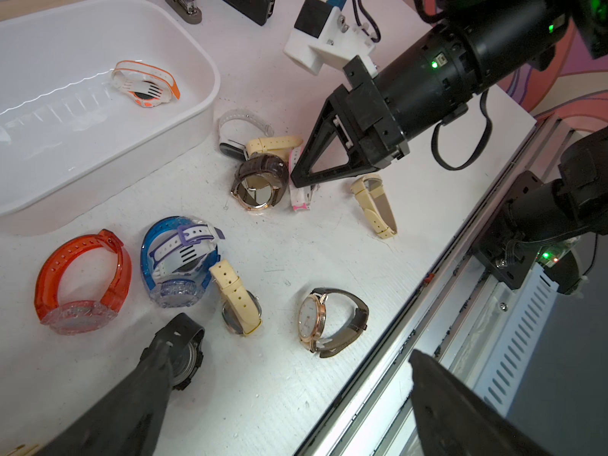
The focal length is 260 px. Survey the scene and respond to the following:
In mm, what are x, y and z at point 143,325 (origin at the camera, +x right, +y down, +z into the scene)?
(-140, 79, 213)

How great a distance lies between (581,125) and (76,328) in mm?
812

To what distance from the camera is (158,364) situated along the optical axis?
86 mm

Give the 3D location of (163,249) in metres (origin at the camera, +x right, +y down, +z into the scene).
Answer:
(-0.118, 0.016, 0.206)

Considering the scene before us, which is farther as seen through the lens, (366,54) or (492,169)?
(492,169)

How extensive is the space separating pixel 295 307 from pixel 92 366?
0.174 metres

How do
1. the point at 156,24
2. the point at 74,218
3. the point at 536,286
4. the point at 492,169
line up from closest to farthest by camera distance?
the point at 74,218 < the point at 156,24 < the point at 536,286 < the point at 492,169

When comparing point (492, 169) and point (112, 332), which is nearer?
point (112, 332)

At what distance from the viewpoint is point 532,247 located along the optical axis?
35.4 centimetres

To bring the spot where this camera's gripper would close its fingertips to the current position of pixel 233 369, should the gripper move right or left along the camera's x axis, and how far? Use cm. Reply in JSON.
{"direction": "left", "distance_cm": 5.6}

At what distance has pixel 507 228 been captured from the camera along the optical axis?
0.358m

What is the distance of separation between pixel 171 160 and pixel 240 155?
0.246 feet

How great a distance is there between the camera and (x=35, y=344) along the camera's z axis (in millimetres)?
187

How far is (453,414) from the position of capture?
0.075 meters

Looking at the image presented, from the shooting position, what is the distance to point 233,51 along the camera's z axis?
0.355 m

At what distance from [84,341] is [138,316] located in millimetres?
41

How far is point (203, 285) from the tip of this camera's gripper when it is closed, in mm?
141

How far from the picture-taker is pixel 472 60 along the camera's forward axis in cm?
17.6

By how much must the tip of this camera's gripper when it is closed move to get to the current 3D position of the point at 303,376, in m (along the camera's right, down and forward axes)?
(0.005, 0.078, 0.140)

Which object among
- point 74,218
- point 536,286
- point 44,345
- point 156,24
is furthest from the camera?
point 536,286

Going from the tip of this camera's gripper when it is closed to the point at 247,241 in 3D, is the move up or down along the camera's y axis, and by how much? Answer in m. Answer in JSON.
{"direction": "up", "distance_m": 0.036}

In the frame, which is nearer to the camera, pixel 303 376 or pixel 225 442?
pixel 225 442

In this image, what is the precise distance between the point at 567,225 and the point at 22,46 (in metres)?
0.595

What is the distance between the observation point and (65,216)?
211mm

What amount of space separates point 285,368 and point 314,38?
0.269 m

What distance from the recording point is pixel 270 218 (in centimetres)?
28.1

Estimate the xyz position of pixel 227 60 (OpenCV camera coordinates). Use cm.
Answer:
(-10.8, -21.9, 34.6)
